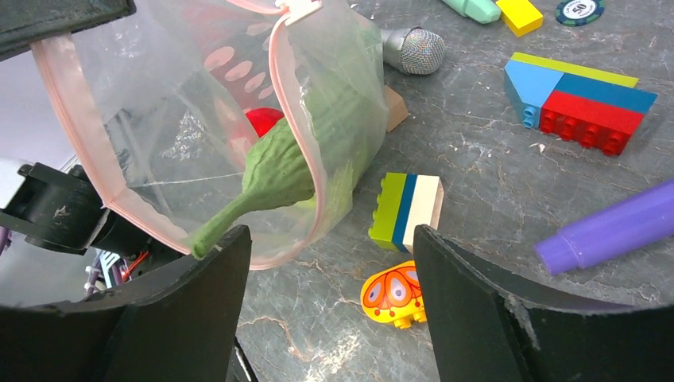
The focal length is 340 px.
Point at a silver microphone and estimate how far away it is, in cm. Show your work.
Location: (413, 49)
Edges: (411, 28), (414, 74)
Size in pixels = √((414 - 411)² + (74 - 28)²) = 46 px
Physical size ≈ 4.6 cm
Distance from the camera = focal length × physical size / size in pixels = 340 × 4.6 / 46 = 34.0 cm
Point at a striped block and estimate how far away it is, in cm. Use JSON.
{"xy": [409, 211], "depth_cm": 29.2}
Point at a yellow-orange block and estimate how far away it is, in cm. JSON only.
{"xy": [393, 296], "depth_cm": 26.7}
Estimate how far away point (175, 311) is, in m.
0.079
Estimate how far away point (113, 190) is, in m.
0.174
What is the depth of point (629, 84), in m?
0.260
